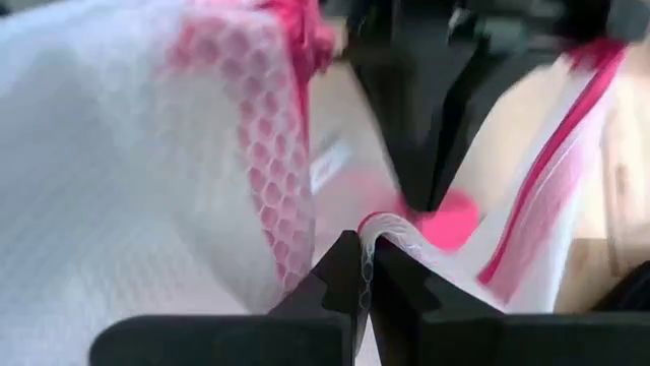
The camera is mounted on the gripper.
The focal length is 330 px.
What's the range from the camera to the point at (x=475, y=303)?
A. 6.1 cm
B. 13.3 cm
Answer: A.
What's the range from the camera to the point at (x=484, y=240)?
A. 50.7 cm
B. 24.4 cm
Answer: B.
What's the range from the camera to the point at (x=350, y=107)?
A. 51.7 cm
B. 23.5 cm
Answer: B.
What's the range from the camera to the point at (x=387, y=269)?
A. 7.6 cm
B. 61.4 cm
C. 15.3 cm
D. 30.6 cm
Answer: A.
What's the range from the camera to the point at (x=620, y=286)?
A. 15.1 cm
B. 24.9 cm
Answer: B.
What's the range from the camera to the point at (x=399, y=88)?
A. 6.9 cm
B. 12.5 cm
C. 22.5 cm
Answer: B.
